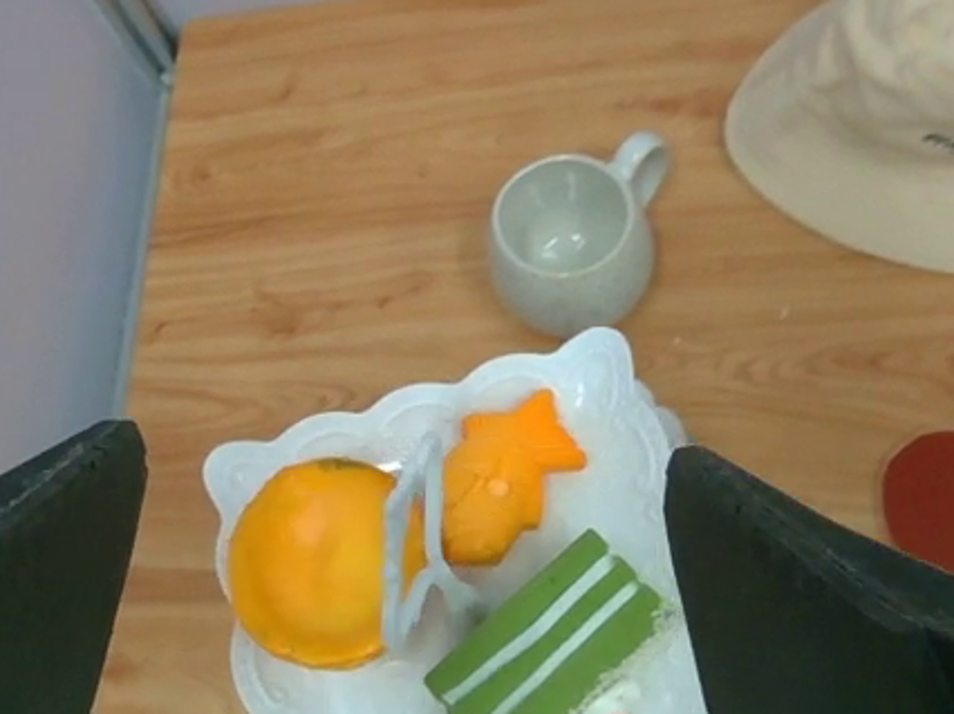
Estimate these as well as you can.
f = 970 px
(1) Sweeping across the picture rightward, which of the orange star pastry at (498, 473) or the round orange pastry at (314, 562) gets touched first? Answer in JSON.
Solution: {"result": "the round orange pastry"}
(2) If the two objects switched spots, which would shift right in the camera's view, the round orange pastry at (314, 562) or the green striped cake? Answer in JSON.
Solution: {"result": "the round orange pastry"}
